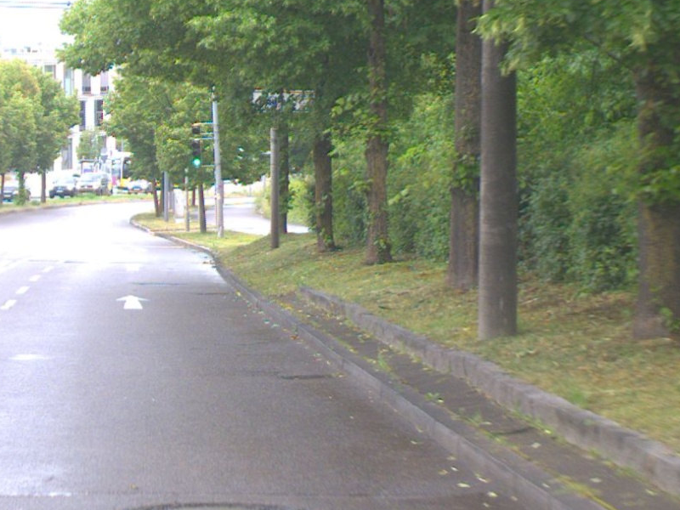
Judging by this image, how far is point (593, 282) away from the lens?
27529 mm

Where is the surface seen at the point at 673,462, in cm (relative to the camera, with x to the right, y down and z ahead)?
(153, 95, 1344)

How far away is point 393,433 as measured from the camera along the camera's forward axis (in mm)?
18491

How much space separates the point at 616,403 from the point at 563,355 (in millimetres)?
3301

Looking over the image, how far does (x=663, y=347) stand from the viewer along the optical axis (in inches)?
765

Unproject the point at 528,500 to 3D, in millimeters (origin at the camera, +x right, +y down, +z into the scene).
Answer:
(923, 1200, 14401)

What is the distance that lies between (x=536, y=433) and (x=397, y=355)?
303 inches

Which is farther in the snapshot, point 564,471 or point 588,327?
point 588,327

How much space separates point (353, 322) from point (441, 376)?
27.4ft

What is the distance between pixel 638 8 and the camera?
17.4m

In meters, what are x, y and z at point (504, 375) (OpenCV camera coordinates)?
(1.09, 0.80, 19.50)

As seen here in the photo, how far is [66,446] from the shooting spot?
685 inches

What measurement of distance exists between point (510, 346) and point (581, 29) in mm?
4327

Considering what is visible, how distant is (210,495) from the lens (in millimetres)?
14754

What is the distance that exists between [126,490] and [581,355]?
563 cm

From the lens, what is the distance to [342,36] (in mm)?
45290

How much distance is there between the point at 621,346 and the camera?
65.4 ft

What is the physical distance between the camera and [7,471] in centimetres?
1589

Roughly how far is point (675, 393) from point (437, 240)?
24.2m
